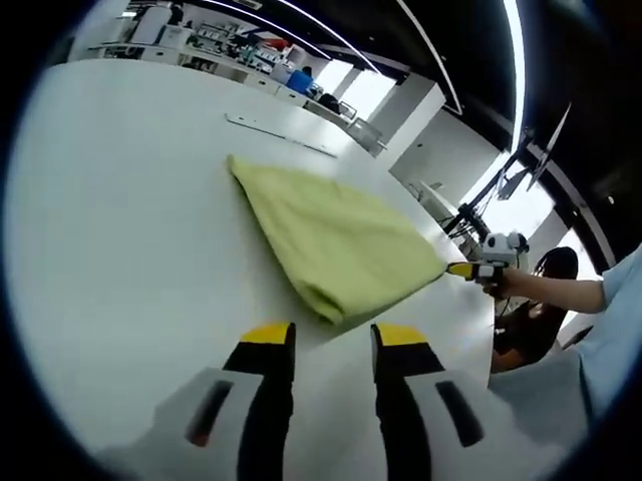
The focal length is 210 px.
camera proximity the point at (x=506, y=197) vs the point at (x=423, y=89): the point at (x=506, y=197)
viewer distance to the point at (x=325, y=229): 21.6 centimeters
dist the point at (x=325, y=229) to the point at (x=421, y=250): 22.6 centimeters
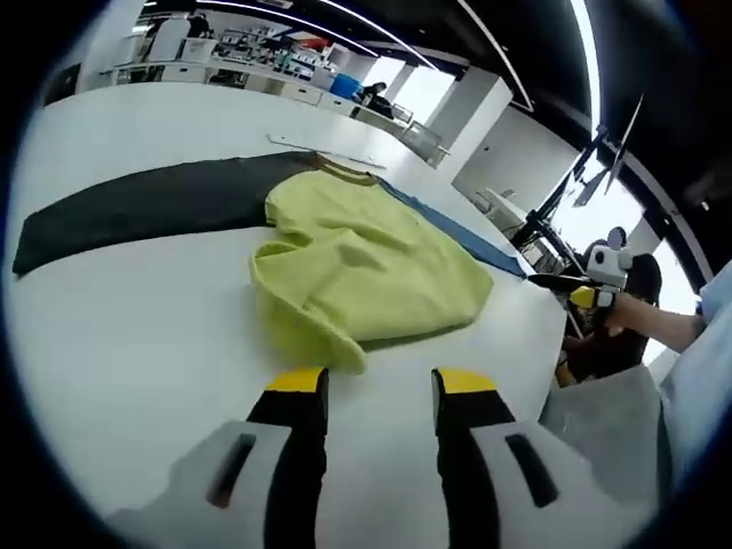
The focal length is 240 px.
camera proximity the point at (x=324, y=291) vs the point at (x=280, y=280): the point at (x=280, y=280)
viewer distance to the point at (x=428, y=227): 38.4 centimeters
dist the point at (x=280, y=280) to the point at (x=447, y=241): 29.4 centimeters
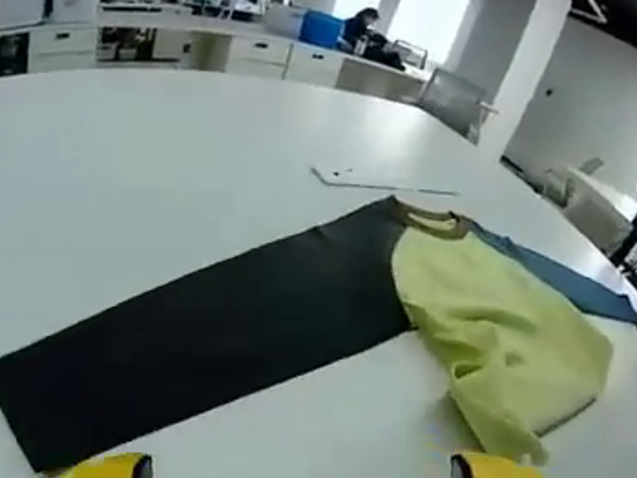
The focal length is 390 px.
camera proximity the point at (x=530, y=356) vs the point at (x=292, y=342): the point at (x=292, y=342)
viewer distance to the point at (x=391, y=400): 25.0 centimeters
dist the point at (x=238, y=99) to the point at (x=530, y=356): 67.5 centimeters
